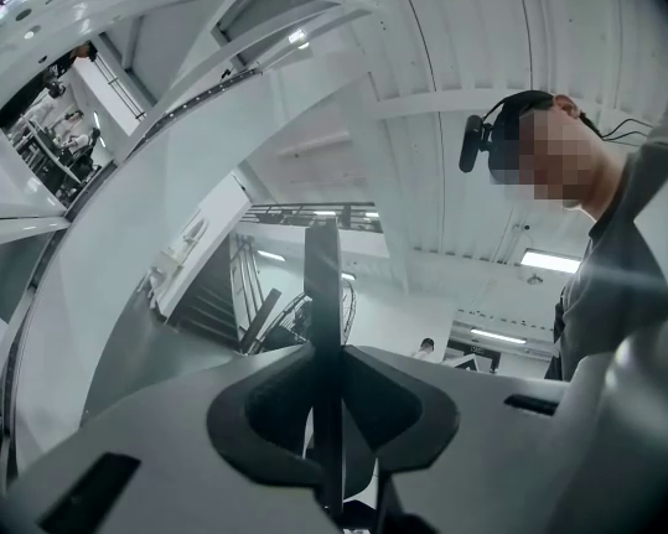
Operator: Kindly provide the distance between point (409, 320) and point (384, 262). (in feet) Round it.
Robot: 4 ft.
Operator: Give me the range from the camera to point (496, 213). (in feet) Round it.
Robot: 5 ft.
Operator: please estimate depth for point (410, 236)
(in feet) Round it.
Robot: 8 ft.
